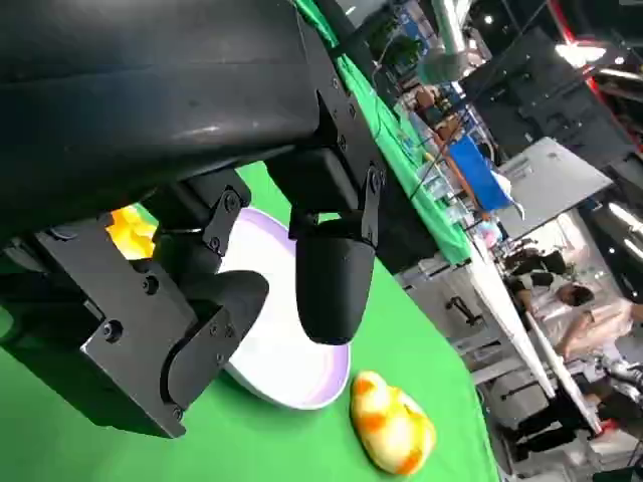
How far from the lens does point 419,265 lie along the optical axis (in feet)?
3.61

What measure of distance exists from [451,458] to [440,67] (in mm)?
1431

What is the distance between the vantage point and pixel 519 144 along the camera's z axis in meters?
2.21

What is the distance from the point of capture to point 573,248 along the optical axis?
169.42 inches

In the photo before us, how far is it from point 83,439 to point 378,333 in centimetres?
39.4

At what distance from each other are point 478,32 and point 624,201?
98.64 inches

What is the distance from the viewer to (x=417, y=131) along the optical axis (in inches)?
60.56

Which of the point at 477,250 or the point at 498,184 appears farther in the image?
the point at 477,250

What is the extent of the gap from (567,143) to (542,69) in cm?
44.8

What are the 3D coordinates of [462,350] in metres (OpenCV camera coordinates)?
(0.434, 0.349, 1.263)

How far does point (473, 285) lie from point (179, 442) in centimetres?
105.0

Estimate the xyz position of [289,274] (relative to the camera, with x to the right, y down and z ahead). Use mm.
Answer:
(-39, 34, 421)

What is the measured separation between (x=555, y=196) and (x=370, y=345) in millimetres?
1186

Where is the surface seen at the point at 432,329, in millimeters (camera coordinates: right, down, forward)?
(197, 164, 741)

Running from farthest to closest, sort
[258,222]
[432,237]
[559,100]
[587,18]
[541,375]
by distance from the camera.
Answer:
[587,18] → [559,100] → [541,375] → [432,237] → [258,222]

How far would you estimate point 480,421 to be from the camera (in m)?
0.68

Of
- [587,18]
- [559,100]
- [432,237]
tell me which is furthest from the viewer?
[587,18]

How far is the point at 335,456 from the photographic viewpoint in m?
0.33

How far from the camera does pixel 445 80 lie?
154.9cm

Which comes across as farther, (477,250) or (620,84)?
(620,84)

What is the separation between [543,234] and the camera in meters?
4.01

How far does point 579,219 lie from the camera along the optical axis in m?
4.61
